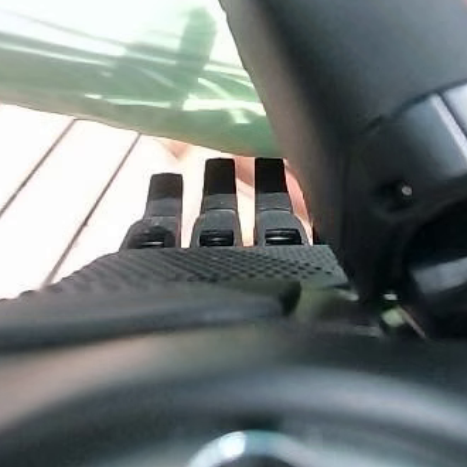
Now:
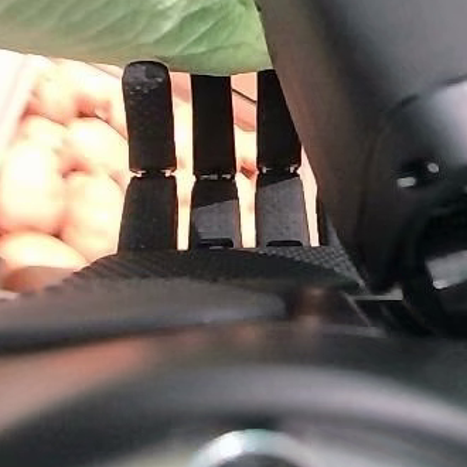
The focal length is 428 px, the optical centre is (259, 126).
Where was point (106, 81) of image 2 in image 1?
hidden
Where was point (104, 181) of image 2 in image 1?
hidden
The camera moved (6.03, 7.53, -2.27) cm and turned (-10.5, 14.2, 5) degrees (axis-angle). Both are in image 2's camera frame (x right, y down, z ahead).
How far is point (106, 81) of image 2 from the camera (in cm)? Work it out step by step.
Match in image 1: hidden, so can't triangulate
Estimated depth ≈ 51.5 cm
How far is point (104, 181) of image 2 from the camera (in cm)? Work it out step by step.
Match in image 1: hidden, so can't triangulate
Estimated depth ≈ 42.8 cm
